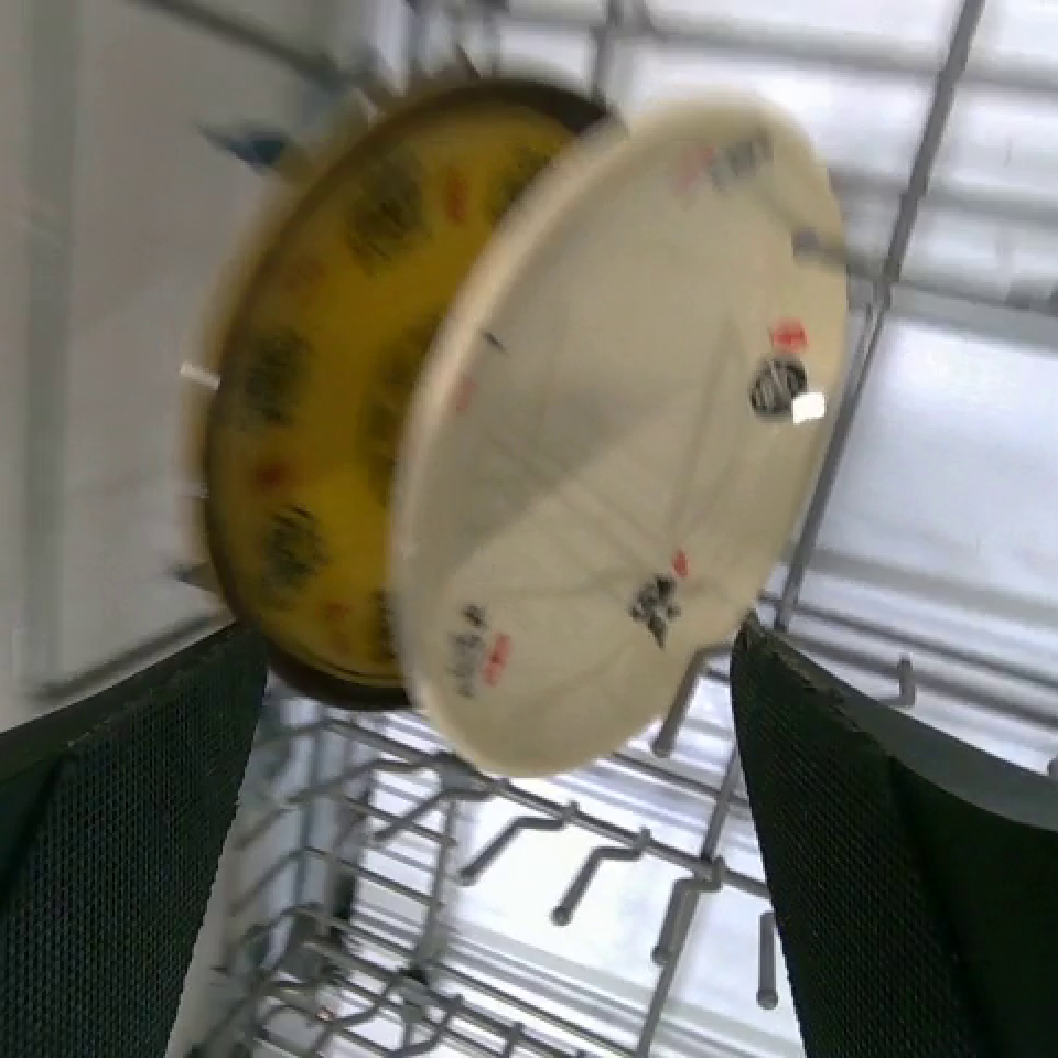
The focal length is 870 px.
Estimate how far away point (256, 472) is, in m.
0.17
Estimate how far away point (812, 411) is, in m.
0.24
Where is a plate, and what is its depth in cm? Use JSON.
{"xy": [618, 430], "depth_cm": 19.8}
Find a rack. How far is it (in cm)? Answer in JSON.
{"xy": [366, 843], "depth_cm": 34.5}
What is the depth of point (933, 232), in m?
0.23
